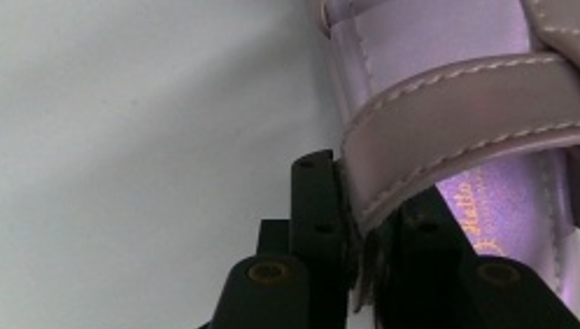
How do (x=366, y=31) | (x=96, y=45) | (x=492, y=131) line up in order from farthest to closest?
1. (x=96, y=45)
2. (x=366, y=31)
3. (x=492, y=131)

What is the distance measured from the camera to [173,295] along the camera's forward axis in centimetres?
14.5

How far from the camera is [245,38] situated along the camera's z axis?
0.13 m

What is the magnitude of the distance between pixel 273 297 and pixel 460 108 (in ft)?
0.12

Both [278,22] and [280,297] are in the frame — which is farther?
[278,22]

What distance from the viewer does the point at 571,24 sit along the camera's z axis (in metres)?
0.07

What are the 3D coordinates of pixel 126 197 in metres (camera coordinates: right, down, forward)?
(-0.044, 0.009, 0.139)

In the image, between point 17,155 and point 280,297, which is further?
point 17,155

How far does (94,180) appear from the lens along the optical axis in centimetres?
13.9

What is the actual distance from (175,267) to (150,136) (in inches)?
1.47

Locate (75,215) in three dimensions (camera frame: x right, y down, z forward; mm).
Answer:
(-58, 14, 140)

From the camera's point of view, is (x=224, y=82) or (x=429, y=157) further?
(x=224, y=82)

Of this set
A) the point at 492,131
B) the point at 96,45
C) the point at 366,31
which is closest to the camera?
the point at 492,131

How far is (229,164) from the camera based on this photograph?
137 mm

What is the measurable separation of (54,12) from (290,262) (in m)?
0.10

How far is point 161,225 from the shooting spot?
0.462ft

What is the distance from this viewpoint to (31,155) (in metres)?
0.14

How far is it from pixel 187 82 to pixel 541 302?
9.9cm

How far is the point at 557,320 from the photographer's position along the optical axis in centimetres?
6.1

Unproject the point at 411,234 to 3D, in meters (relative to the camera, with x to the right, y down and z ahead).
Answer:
(0.019, 0.011, 0.080)

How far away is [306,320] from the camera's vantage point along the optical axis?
6.3 cm
